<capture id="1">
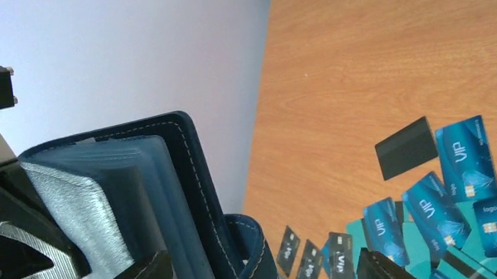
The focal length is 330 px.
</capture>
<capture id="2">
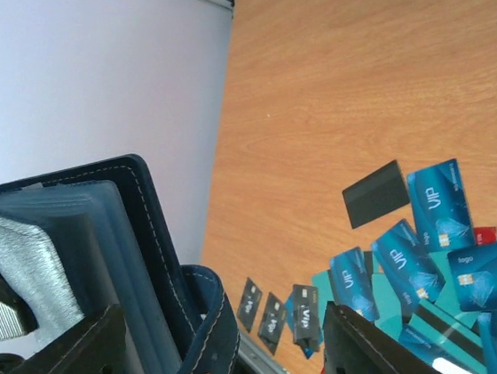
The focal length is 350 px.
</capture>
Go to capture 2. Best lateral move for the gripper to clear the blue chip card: left.
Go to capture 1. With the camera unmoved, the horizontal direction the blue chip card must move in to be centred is left.
